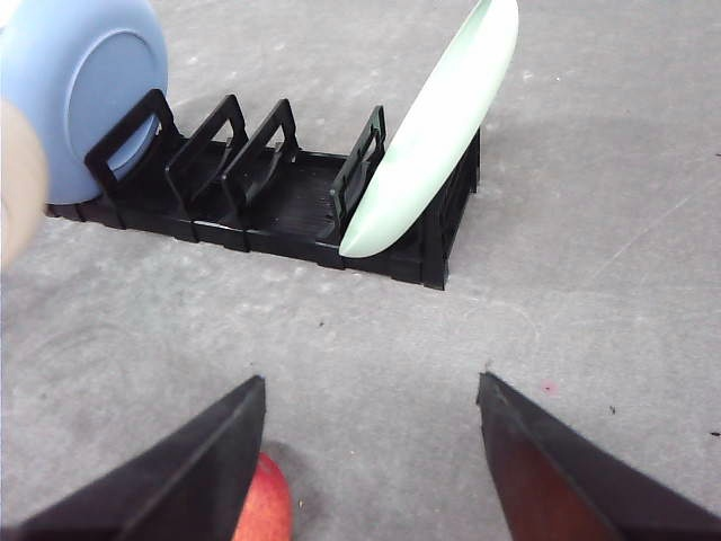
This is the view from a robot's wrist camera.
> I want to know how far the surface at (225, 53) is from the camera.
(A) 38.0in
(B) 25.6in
B
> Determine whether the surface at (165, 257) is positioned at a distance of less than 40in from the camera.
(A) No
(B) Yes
B
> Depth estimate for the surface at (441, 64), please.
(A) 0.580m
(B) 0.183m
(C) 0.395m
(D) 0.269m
C
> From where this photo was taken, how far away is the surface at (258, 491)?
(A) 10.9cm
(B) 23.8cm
B
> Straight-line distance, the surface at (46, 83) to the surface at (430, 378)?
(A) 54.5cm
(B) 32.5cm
B
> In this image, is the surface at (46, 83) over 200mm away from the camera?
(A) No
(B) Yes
B
